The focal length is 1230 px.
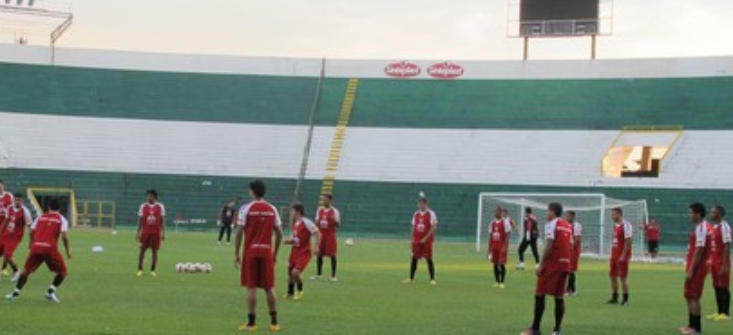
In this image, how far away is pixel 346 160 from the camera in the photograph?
2794 inches

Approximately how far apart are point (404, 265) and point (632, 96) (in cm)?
4023

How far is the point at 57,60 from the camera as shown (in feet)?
254

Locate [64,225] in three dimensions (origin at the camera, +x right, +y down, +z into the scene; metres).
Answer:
(-4.98, 0.96, 20.01)

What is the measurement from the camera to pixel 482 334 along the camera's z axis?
1661 centimetres

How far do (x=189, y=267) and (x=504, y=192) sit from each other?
3941cm

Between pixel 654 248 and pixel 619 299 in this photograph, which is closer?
pixel 619 299

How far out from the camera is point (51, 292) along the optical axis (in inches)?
759

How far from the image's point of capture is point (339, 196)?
68.2 metres

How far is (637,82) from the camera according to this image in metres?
74.9

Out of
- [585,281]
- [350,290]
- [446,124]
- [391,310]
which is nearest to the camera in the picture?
[391,310]

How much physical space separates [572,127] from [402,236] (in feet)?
43.8

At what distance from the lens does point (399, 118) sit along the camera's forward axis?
74.7 meters

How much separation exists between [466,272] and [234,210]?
21.5 m

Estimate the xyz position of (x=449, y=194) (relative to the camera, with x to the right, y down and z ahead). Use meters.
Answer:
(4.53, 1.48, 67.28)

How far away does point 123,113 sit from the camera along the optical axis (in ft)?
241

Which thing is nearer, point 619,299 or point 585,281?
point 619,299

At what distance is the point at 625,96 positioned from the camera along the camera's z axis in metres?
73.4

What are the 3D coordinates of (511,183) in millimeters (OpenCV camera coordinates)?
(7843, 882, 67138)

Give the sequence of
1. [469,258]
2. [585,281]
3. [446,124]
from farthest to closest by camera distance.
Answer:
[446,124] > [469,258] > [585,281]

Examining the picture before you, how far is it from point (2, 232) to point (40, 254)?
3877 mm

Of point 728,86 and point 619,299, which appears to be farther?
point 728,86

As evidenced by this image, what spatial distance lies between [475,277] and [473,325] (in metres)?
13.4
